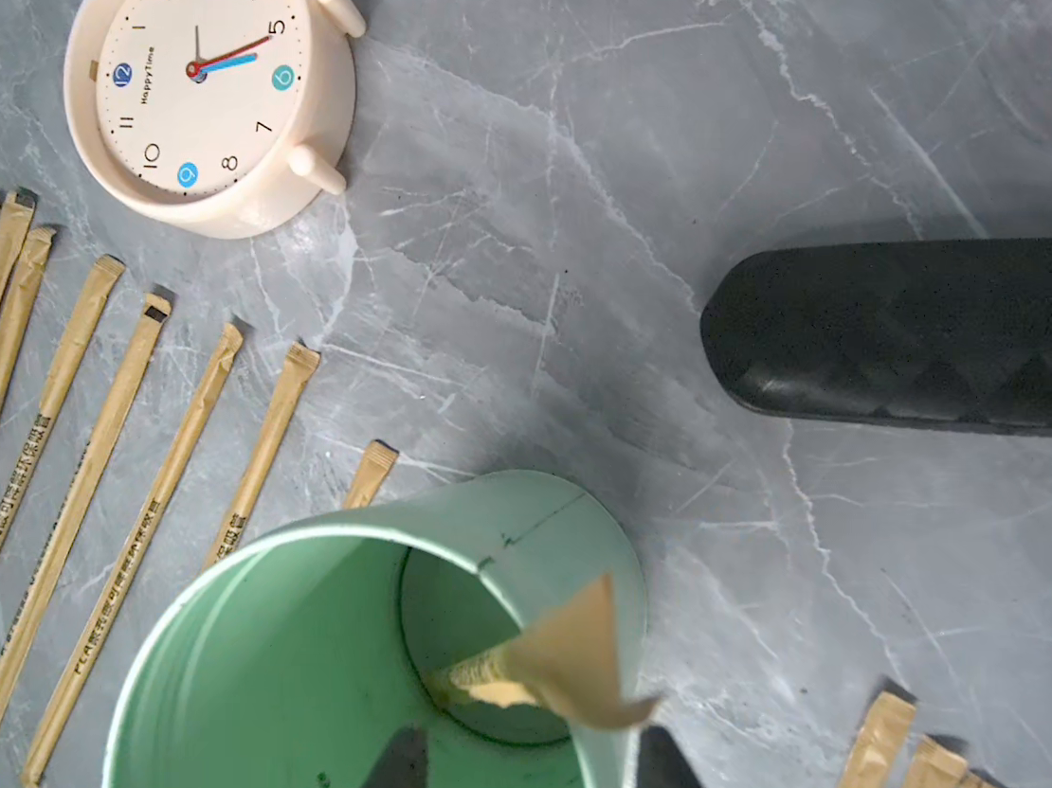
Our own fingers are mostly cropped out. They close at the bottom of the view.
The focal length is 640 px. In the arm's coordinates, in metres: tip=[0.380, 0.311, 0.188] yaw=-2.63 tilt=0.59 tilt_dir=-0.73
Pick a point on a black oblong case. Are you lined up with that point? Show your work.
Black oblong case: at (990, 334)
Spot straight below the gripper: (603, 574)
Error right in the picture ≈ 0.125 m
Error up in the picture ≈ 0.080 m
Picture right, in the arm's axes = (cos(yaw), sin(yaw)) = (cos(-2.63), sin(-2.63)) = (-0.872, -0.490)
Picture up, in the arm's axes = (-sin(yaw), cos(yaw)) = (0.490, -0.872)
Move = error right * picture right + error up * picture up = 0.125 * (-0.872, -0.490) + 0.080 * (0.490, -0.872) = (-0.070, -0.131) m
Goal = tip + move = (0.380, 0.311) + (-0.070, -0.131) = (0.310, 0.180) m
Distance to move = sqrt((-0.070)^2 + (-0.131)^2) = 0.149 m
Lined up (within 0.02 m)? 0.149 >= 0.02, so no
